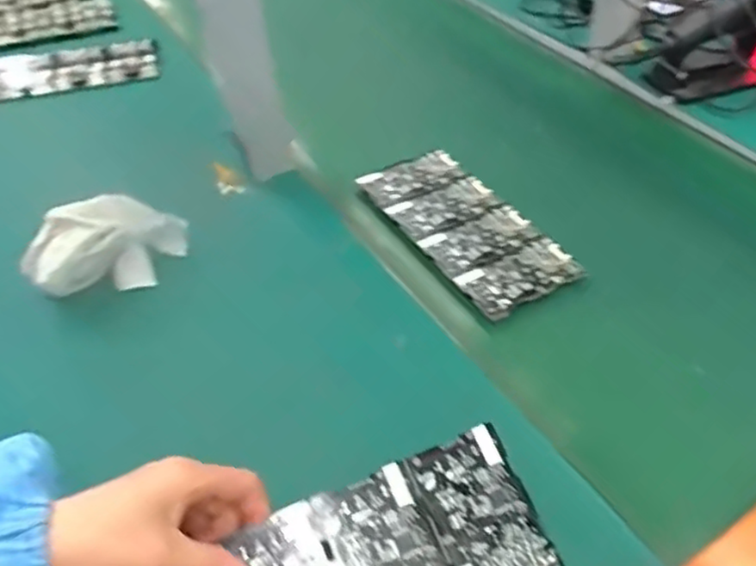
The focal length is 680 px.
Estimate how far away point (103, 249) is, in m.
0.52
